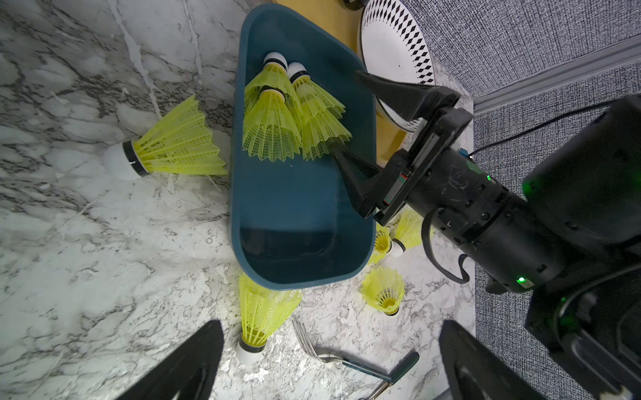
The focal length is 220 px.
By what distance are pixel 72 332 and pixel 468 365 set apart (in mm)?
246

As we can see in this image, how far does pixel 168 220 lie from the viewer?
0.196 m

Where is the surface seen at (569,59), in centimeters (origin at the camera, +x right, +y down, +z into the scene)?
(59.4, -33.4, 54.9)

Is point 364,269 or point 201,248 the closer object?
point 201,248

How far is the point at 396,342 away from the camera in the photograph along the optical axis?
0.385 m

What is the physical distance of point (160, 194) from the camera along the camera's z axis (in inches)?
7.62

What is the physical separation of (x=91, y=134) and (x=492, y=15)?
68.3cm

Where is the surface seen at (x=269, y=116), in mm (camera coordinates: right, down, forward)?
(-51, -74, 202)

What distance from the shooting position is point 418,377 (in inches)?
16.51

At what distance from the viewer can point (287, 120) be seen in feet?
0.702

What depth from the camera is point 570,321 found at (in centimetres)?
12.5

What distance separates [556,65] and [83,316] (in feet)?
3.115

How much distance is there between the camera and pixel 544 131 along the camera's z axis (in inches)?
23.22

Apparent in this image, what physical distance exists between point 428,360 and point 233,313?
0.411 meters

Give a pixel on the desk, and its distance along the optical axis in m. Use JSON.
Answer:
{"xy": [86, 242], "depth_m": 0.165}

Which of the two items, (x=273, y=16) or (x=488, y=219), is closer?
(x=488, y=219)

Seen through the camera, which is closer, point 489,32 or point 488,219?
point 488,219

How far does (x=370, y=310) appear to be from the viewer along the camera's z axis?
34.8cm
